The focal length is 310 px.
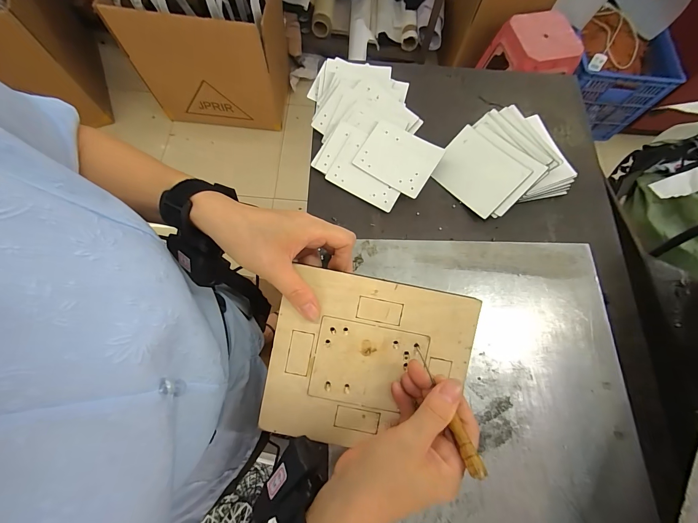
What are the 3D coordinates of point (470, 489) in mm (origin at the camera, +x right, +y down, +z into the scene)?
(117, 220, 295)

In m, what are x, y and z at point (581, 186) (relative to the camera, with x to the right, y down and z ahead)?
(0.328, -0.106, 0.431)

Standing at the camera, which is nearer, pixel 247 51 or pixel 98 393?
pixel 98 393

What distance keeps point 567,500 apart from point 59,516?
39.9 cm

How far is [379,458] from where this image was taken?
8.59 inches

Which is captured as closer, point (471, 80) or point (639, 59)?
point (471, 80)

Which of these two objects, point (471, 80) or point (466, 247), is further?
point (471, 80)

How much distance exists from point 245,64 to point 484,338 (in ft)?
4.67

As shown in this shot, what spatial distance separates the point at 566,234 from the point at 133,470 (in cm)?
51.0

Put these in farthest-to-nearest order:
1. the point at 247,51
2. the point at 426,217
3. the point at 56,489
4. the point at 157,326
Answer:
the point at 247,51
the point at 426,217
the point at 157,326
the point at 56,489

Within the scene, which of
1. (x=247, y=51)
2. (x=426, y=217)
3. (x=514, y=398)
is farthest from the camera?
(x=247, y=51)

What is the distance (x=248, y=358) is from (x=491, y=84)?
54.3 cm

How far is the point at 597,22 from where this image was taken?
148.9 centimetres

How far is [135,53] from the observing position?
126.4 cm

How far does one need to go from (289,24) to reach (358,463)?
6.201 ft

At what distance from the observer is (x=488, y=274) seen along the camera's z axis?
1.195 ft

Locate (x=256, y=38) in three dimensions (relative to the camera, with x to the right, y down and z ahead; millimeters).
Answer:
(-348, -840, 1150)

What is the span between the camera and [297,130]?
5.668ft

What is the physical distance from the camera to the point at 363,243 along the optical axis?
36.8 centimetres

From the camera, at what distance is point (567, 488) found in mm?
300

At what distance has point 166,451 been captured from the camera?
21.4cm

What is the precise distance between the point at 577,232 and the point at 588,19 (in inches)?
70.18

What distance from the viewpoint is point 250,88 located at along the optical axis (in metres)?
1.38
